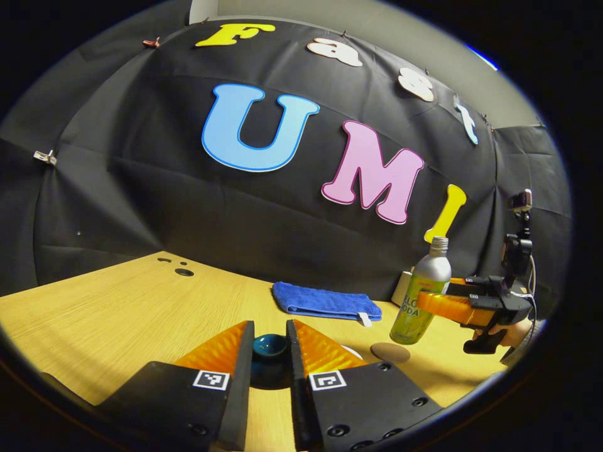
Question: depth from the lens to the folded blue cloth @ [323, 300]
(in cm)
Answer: 54.6 cm.

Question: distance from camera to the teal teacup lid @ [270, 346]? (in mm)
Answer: 106 mm.

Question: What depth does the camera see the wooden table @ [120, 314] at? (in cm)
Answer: 18.3 cm.

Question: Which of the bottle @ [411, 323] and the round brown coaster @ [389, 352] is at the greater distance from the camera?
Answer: The round brown coaster.

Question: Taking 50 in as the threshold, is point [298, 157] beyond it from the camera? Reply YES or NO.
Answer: NO.

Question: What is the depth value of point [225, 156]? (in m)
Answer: 0.551 m.

